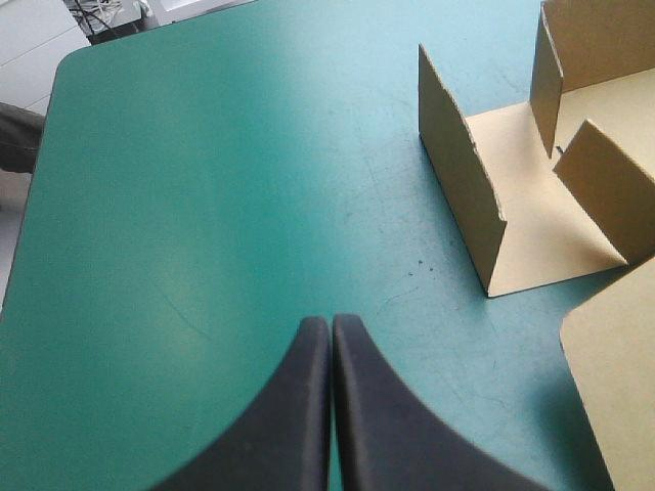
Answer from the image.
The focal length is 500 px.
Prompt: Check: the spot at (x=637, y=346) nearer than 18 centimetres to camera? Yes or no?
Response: no

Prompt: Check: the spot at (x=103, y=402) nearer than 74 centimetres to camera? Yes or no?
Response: yes

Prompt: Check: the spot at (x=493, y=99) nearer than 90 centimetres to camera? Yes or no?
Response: yes

